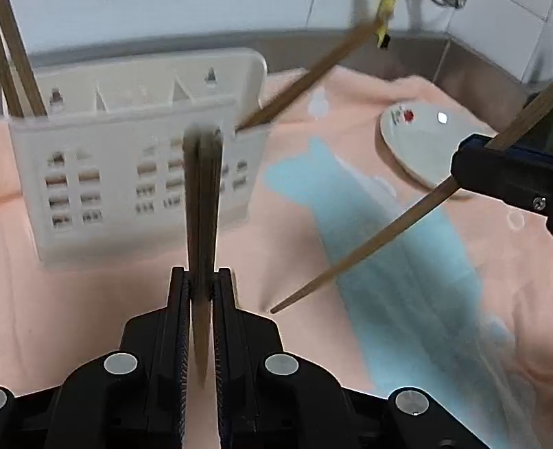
> What's the depth to the cream utensil holder at [136, 177], in mm?
In this image, the depth of the cream utensil holder at [136, 177] is roughly 273 millimeters.
> What distance is there between point [486, 407] and the cream utensil holder at [136, 177], in mm?
Measured in 3D, the distance from point [486, 407] to the cream utensil holder at [136, 177] is 339 millimeters.
> What's the 3D distance point [161, 42] to point [517, 79], in mm?
Straight-line distance, point [161, 42] to point [517, 79]: 537 millimeters.
> At what distance from the camera does point [161, 42] appear, in mm?
The camera sees point [161, 42] at a depth of 366 millimeters.
> Need to know if point [158, 279] is further from the camera than point [517, 79]. Answer yes or no.
No
> Can you tell how far point [486, 407] is from the camera, in mm?
From where the picture was taken, point [486, 407] is about 308 millimeters away.
> What's the depth to point [14, 362], in mm?
Point [14, 362] has a depth from the camera of 239 millimeters.
> Estimate depth: point [57, 262]. I need it in mm.
The depth of point [57, 262] is 299 millimeters.
